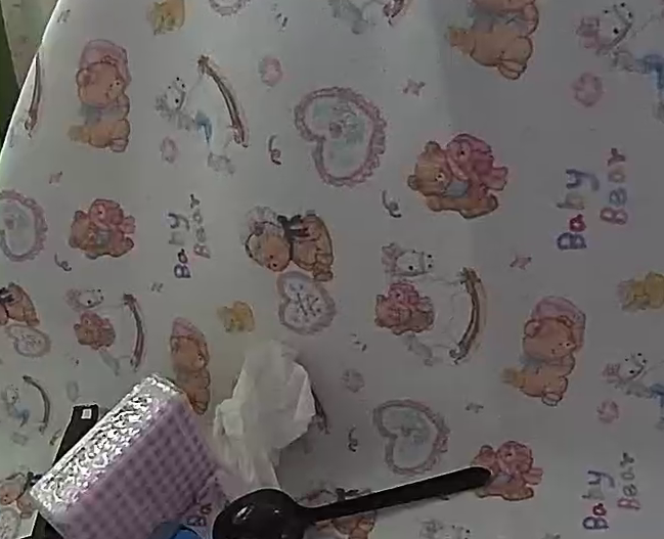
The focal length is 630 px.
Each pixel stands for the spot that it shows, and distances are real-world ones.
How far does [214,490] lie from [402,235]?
0.457 feet

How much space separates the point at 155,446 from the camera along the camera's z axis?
0.758ft

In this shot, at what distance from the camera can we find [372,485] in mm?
256

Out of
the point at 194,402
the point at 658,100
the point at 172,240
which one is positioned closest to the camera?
the point at 658,100

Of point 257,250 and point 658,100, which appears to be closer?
point 658,100

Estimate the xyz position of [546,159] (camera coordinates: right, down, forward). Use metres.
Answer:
(0.069, -0.038, 0.196)

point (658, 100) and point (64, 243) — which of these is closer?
point (658, 100)

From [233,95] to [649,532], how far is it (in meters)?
0.232

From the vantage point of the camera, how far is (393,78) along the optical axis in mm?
202

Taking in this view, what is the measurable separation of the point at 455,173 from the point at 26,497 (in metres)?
0.255

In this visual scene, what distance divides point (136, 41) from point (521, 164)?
0.159 metres

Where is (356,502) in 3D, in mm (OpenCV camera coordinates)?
(8, 93, 240)

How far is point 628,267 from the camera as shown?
205 mm

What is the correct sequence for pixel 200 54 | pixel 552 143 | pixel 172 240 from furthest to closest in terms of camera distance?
pixel 172 240 > pixel 200 54 > pixel 552 143

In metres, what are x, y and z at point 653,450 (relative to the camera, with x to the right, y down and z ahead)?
(0.133, 0.075, 0.230)

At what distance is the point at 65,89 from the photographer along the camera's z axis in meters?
0.242

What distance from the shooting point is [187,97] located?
241 mm

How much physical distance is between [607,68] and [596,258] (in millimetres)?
69

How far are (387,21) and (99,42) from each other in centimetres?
12.2

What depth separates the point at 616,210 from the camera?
0.644 feet

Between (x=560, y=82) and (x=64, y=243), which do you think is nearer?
(x=560, y=82)

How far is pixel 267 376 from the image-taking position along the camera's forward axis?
0.854 ft

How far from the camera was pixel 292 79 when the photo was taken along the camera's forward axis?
0.216 m
